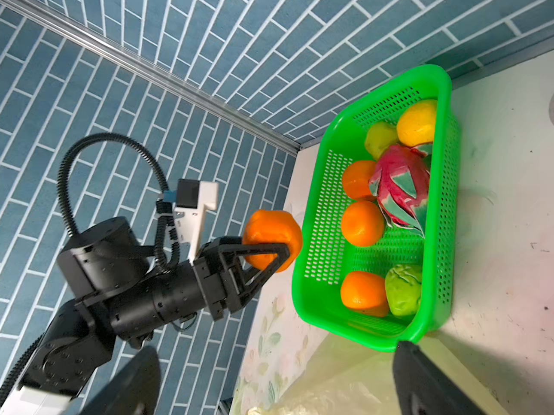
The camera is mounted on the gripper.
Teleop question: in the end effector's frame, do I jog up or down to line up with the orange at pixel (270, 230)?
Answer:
down
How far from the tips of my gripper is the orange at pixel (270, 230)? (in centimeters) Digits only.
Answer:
23.5
